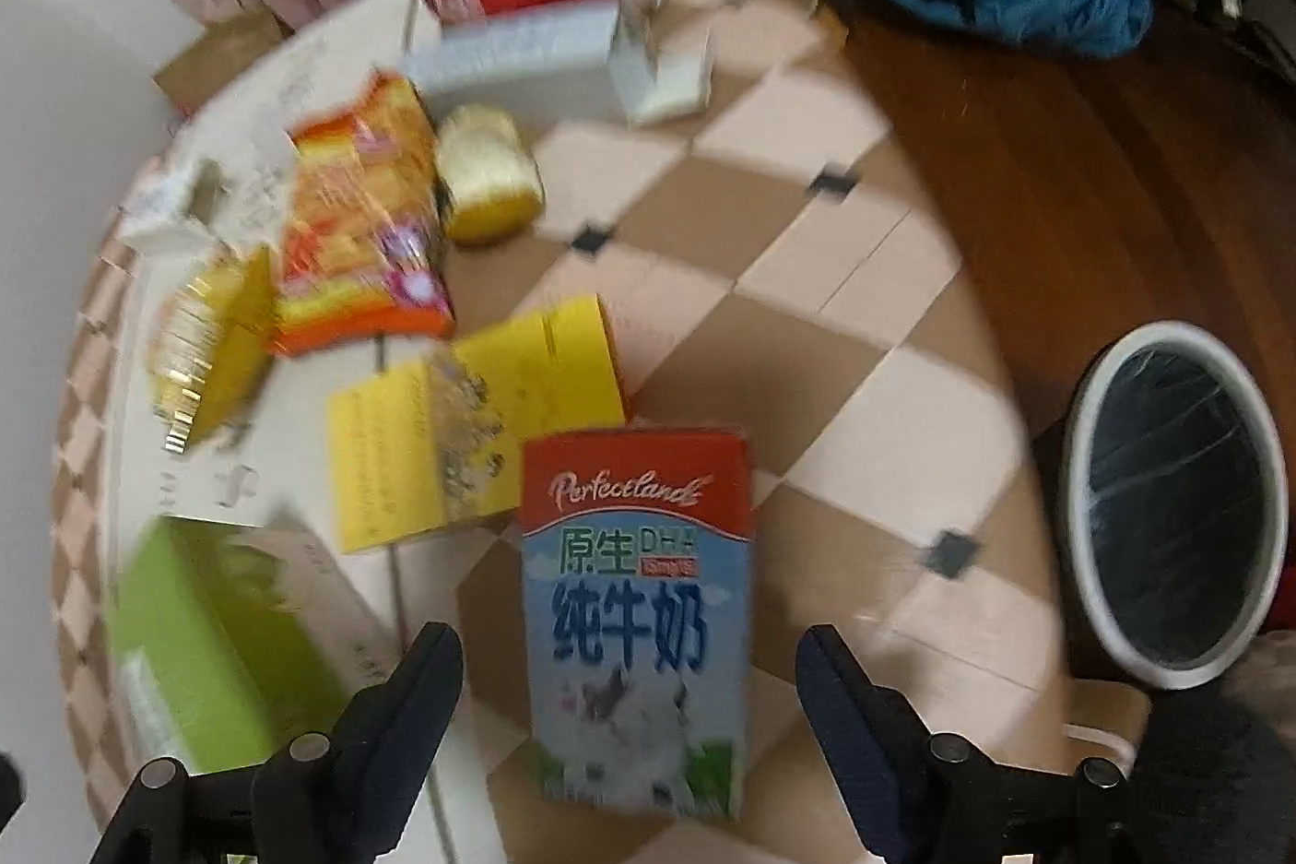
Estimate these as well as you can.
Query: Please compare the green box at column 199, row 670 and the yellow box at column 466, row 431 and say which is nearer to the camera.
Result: The green box.
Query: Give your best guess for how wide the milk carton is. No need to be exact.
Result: 4 cm.
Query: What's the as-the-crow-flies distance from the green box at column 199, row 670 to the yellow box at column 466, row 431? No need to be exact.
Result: 10 cm.
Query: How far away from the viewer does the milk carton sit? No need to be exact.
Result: 10 cm.
